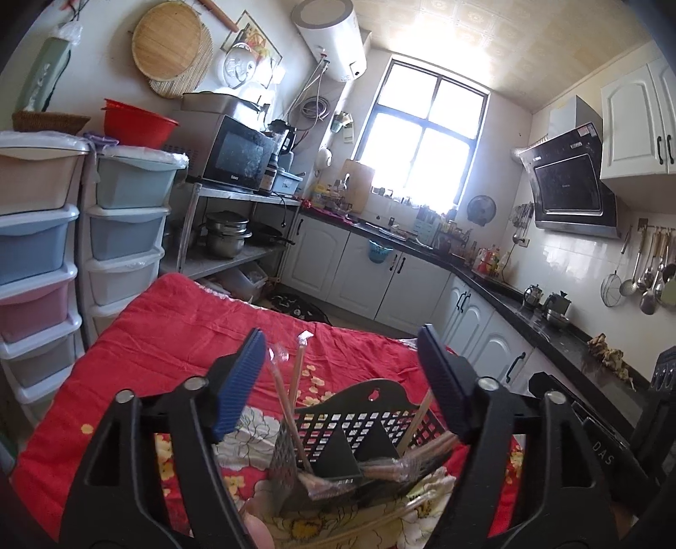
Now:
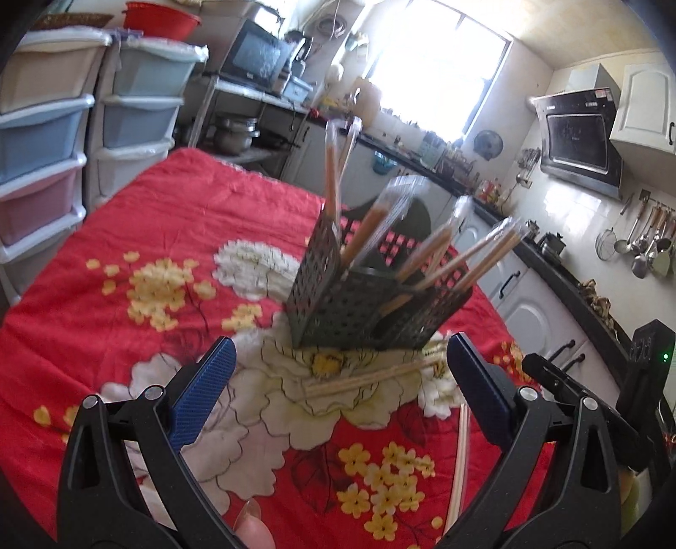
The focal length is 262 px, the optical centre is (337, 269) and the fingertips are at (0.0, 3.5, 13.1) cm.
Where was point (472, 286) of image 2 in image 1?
[451, 448]
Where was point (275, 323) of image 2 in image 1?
[257, 493]
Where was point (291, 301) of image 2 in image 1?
[272, 469]
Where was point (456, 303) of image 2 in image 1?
[440, 461]
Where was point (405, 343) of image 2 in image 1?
[388, 495]
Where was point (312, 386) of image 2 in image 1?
[293, 546]
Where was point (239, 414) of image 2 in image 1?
out of view
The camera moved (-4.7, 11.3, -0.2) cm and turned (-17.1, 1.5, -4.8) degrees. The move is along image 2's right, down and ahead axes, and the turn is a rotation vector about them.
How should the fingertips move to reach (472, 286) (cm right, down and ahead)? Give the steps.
In image 1: (451, 448)
Lens distortion: too large to triangulate
Depth ≈ 26.5 cm
Right of the camera ≈ 15.1 cm
Down from the camera ≈ 1.9 cm
From the fingertips = (right, down, depth) − fingertips = (15.1, 1.9, 26.5) − (0.0, 3.5, 13.1) = (15.1, -1.6, 13.4) cm
Is that point where the fingertips would close? no
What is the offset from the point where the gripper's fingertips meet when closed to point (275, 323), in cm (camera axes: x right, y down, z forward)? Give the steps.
In image 1: (257, 493)
Lens distortion: too large to triangulate
Depth ≈ 25.4 cm
Right of the camera ≈ -6.3 cm
Down from the camera ≈ 5.5 cm
From the fingertips = (right, down, depth) − fingertips = (-6.3, 5.5, 25.4) − (0.0, 3.5, 13.1) = (-6.3, 2.0, 12.3) cm
Is that point where the fingertips would close? no
